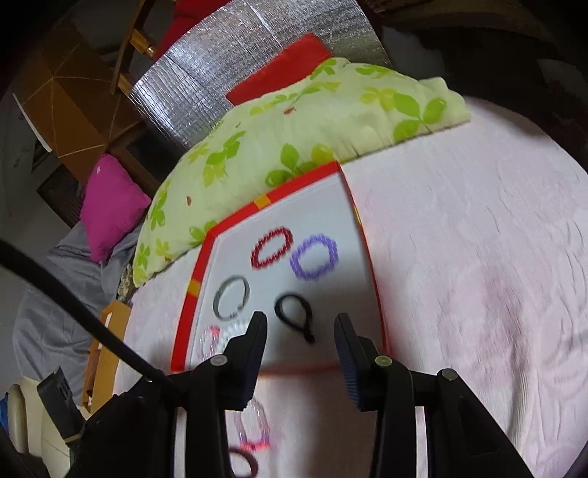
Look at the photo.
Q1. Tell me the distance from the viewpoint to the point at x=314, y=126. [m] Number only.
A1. 0.299

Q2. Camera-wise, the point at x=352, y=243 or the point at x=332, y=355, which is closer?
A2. point at x=332, y=355

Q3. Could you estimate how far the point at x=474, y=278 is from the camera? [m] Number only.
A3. 0.153

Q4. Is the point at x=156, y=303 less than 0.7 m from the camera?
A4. yes

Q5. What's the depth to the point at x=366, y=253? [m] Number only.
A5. 0.222

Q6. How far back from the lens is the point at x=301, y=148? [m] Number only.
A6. 0.316

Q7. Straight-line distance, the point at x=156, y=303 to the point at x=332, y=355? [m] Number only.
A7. 0.437

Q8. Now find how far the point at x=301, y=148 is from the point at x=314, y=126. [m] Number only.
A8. 0.041

